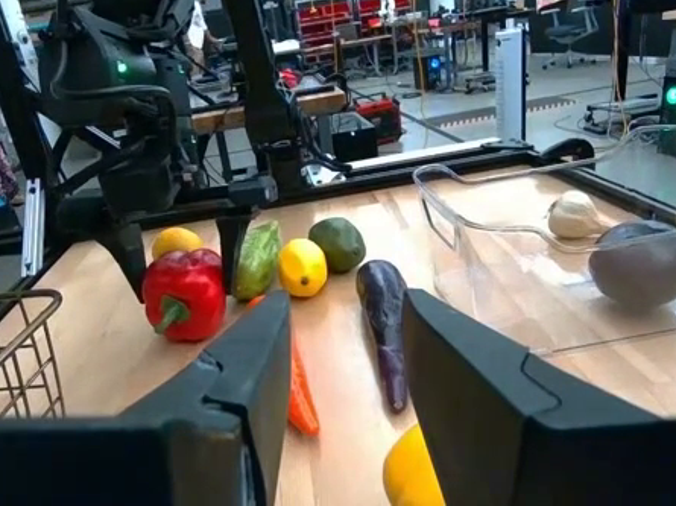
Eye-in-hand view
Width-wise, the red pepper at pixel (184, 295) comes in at 7 centimetres.
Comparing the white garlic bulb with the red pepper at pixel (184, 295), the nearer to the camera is the red pepper.
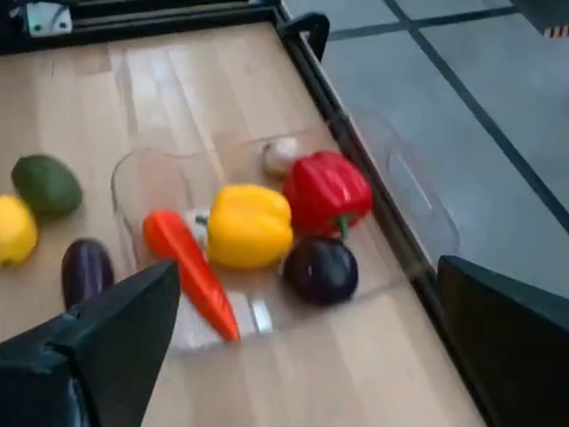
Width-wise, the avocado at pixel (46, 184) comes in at 7 centimetres.
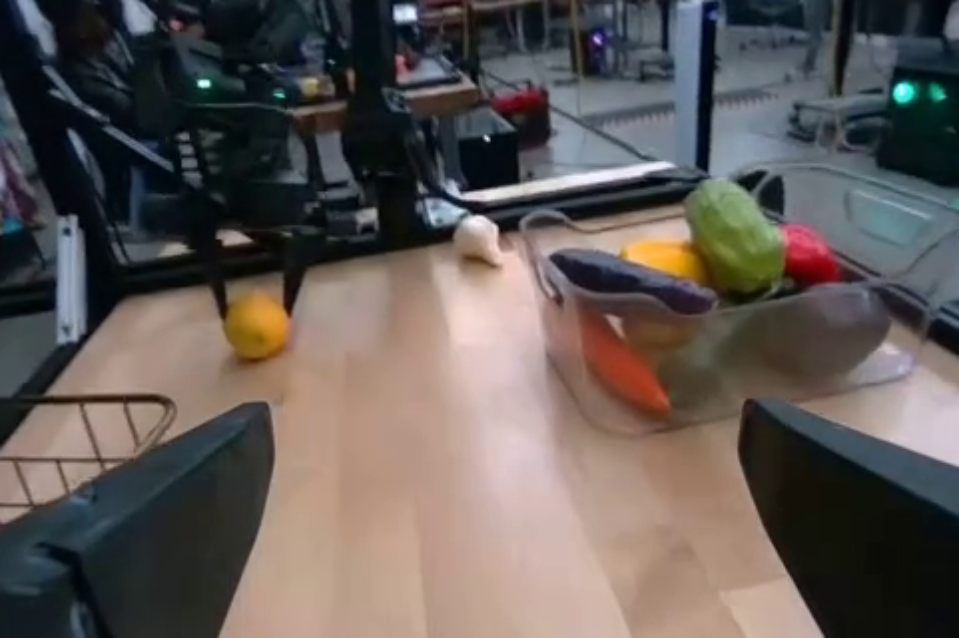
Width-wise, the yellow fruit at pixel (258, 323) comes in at 6 centimetres.
